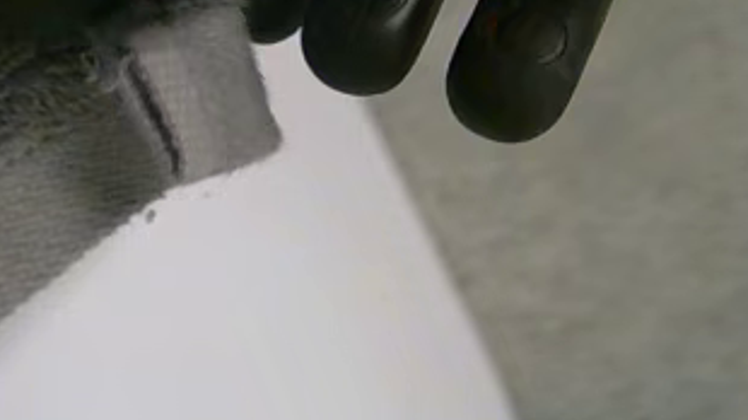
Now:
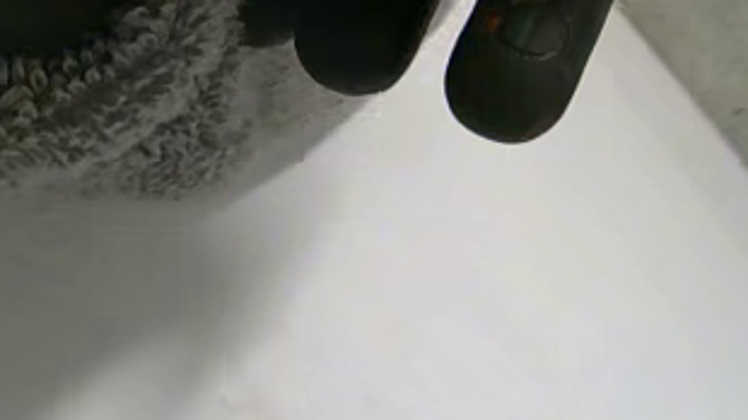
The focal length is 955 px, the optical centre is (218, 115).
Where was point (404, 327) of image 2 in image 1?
out of view
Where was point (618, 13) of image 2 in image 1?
out of view
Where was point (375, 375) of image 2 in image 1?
out of view
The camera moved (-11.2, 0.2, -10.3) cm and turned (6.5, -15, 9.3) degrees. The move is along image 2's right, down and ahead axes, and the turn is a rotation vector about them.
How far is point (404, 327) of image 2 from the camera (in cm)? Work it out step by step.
In image 1: out of view, so can't triangulate
Estimated depth: about 21.3 cm
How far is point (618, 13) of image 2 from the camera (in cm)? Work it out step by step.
In image 1: out of view, so can't triangulate
Estimated depth: about 63.3 cm
